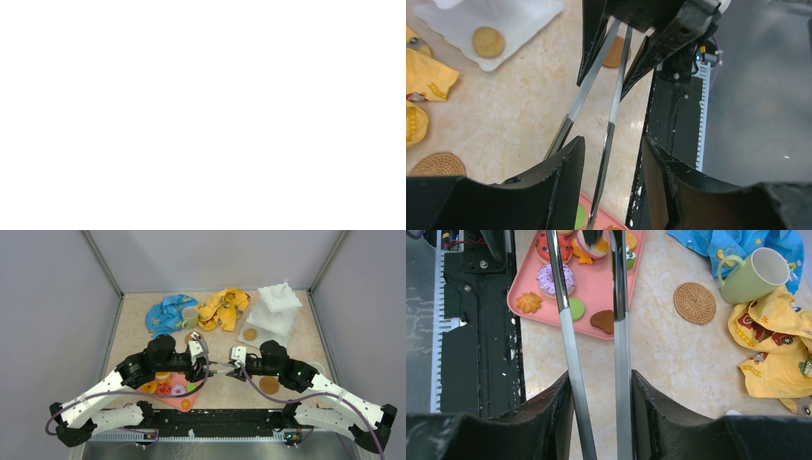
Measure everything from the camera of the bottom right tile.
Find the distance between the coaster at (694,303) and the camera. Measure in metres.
about 0.444 metres
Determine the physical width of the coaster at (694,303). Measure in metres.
about 0.101 metres
